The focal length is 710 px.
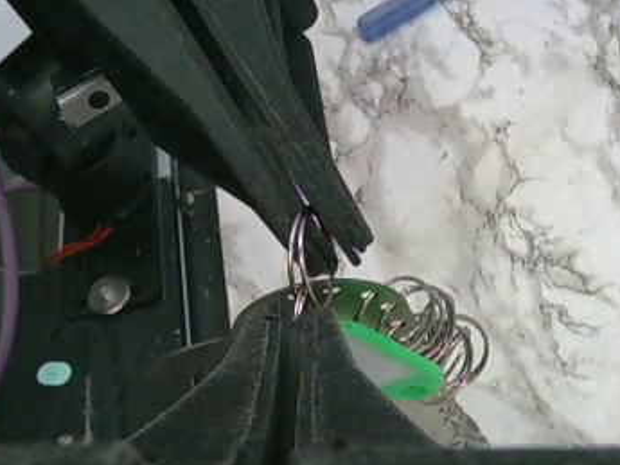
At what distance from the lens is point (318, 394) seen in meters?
0.095

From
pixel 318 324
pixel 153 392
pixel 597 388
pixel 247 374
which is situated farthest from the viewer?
pixel 153 392

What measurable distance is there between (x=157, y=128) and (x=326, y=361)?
0.107 m

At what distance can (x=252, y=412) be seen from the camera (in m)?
0.089

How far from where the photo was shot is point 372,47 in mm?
578

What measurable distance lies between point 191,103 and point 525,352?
1.038ft

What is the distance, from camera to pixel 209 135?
0.489ft

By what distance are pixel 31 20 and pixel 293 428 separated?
142mm

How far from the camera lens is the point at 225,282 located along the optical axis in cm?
48.1

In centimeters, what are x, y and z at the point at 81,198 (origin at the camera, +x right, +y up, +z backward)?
(-15.6, 2.3, -48.7)

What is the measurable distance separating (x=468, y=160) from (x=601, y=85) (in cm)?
11.9

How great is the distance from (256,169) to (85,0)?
4.8 cm

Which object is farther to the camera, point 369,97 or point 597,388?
point 369,97

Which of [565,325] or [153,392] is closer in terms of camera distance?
[565,325]

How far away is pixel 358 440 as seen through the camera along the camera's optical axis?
0.079 metres

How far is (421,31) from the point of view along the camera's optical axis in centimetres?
57.8

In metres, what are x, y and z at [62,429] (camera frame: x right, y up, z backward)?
(-0.152, -0.121, -0.434)

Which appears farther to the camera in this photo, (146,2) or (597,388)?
(597,388)

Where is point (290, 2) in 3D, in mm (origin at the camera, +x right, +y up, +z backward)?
(-5, 64, -197)

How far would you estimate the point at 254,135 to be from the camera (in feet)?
0.494

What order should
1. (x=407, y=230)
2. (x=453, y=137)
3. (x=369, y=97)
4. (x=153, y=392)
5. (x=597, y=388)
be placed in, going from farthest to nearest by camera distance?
(x=369, y=97), (x=453, y=137), (x=407, y=230), (x=153, y=392), (x=597, y=388)

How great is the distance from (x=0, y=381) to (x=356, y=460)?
1.580 feet

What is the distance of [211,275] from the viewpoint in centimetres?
48.7
